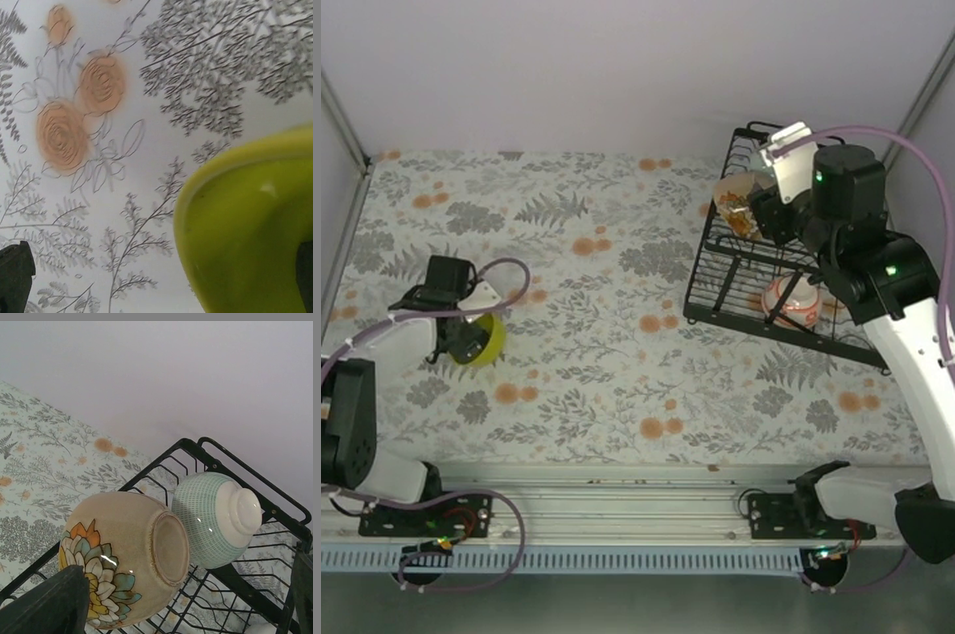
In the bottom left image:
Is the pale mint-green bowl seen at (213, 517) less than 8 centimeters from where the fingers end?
No.

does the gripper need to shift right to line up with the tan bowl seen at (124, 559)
No.

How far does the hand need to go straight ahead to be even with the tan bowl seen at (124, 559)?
Around 0.074 meters.

